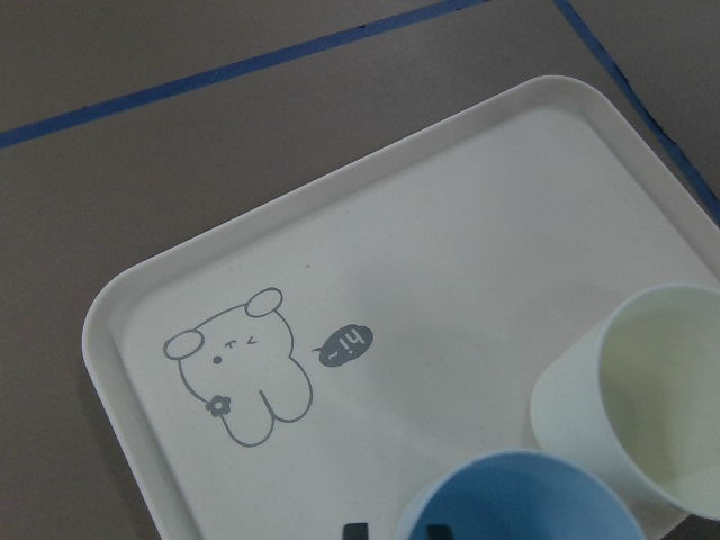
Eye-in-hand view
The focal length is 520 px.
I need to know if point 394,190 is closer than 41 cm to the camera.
yep
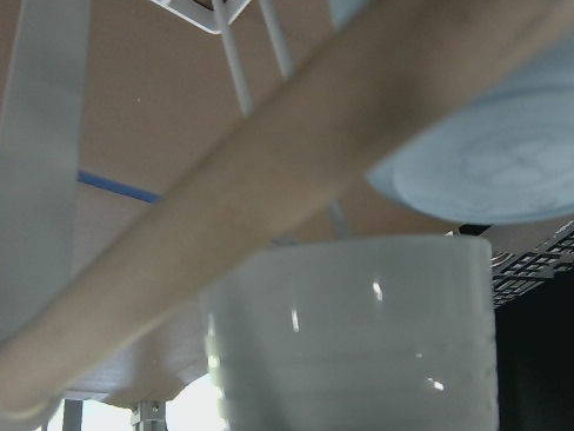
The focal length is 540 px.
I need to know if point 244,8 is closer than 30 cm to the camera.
yep
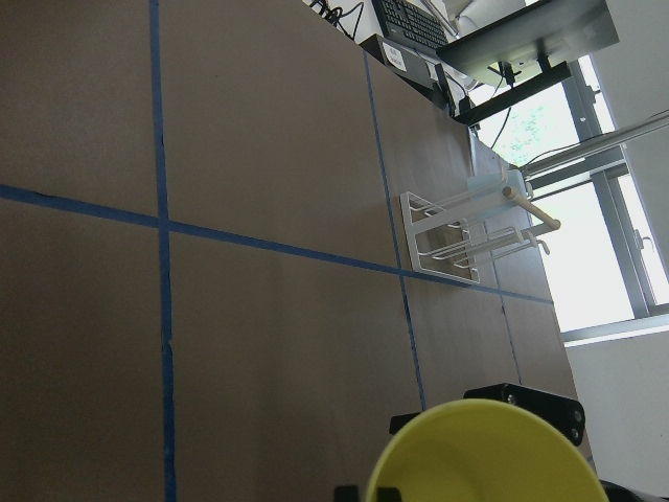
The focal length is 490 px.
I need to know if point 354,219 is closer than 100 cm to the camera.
yep
